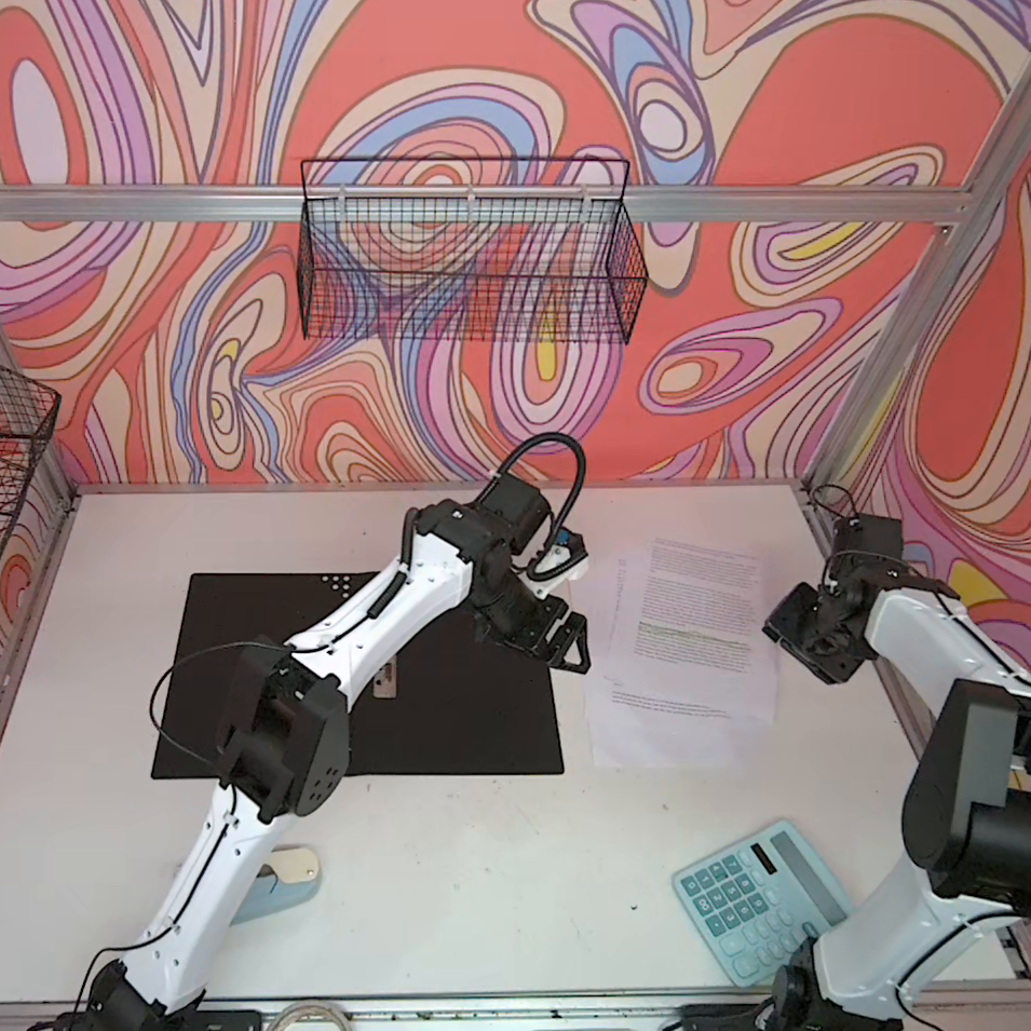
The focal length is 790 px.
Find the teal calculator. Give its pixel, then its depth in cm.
(761, 899), 82.3 cm
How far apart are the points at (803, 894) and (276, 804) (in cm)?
57.6
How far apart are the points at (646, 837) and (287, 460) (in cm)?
74.2
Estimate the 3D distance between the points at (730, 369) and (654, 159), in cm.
33.8
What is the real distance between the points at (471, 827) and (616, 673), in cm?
28.3
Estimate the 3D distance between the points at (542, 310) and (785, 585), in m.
0.519
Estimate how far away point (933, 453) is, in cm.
103.8
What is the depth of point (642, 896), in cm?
84.3
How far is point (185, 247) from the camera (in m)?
0.982
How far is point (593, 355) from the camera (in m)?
1.120
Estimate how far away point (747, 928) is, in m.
0.808
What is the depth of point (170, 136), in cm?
88.9
